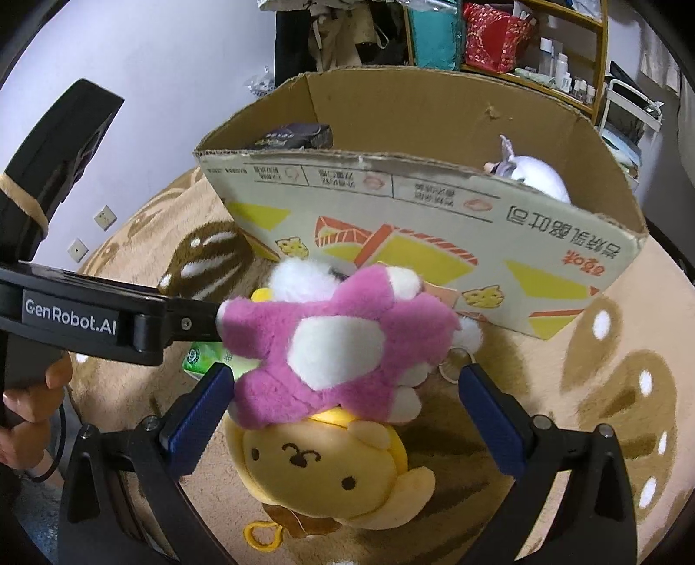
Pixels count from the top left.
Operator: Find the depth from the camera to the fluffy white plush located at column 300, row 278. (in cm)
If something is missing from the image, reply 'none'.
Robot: 14.0 centimeters
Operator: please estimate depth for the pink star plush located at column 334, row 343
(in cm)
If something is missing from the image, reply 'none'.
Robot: 11.2 centimeters
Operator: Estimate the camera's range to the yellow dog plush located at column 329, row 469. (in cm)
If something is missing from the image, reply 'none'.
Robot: 10.0 centimeters
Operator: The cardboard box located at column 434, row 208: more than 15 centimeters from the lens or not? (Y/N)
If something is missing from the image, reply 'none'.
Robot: N
